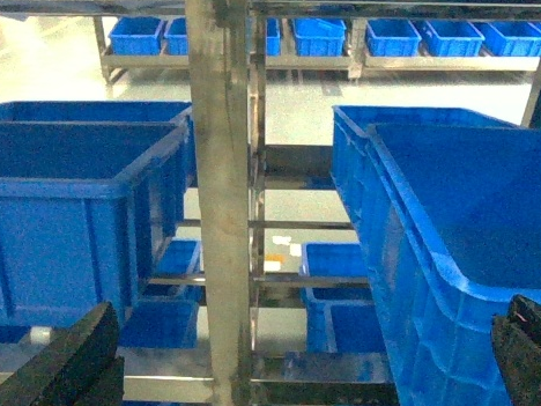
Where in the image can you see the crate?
(471,260)

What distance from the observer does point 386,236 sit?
508 millimetres

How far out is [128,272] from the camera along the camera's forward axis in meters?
0.518

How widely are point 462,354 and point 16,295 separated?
1.458 feet

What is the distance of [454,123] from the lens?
1082 millimetres

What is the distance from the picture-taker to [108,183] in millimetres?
453

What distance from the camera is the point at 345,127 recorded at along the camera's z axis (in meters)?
0.859

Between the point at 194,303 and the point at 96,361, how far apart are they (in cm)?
94.7

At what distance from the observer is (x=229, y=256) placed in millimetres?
381

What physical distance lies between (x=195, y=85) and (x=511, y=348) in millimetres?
259

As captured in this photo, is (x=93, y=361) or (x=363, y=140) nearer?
(x=93, y=361)

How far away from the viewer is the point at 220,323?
1.380 ft

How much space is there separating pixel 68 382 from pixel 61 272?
45.2 centimetres

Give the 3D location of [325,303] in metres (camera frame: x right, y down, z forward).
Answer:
(0.118, 0.217, 1.007)

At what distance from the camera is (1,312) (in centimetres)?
50.8

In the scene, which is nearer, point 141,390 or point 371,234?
point 141,390

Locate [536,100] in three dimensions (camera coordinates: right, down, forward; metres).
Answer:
(0.600, -0.232, 1.043)

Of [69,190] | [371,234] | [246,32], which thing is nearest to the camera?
[246,32]
